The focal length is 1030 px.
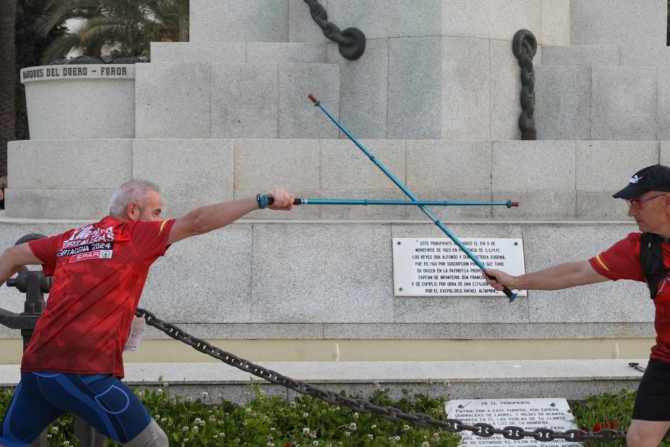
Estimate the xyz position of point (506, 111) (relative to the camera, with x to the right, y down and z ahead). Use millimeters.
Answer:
(1645, -1075, 9829)

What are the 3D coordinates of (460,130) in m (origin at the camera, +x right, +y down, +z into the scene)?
(1.17, -0.87, 9.57)

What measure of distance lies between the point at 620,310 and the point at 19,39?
2662 cm

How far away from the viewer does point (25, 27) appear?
102ft

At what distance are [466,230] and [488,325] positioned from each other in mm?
811

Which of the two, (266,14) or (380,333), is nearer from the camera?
(380,333)

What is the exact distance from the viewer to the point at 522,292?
769cm

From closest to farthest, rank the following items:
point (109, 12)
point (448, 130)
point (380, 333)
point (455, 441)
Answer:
point (455, 441), point (380, 333), point (448, 130), point (109, 12)

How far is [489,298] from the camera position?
7584 mm

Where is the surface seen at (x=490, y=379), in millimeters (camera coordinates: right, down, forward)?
(820, 818, 5374)

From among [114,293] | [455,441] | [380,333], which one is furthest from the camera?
[380,333]

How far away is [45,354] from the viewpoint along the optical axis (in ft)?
13.0

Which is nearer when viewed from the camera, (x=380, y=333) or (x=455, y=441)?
(x=455, y=441)

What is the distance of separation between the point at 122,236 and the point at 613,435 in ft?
7.91

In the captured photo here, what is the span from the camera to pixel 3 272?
4.28 meters

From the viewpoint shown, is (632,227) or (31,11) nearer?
(632,227)

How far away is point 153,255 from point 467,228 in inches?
169

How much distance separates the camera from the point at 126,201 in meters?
4.24

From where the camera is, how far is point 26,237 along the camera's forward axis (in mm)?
4499

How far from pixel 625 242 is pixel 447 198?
14.3ft

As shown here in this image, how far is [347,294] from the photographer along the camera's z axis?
25.1 ft

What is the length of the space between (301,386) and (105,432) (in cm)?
112

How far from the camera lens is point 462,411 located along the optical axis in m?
5.29
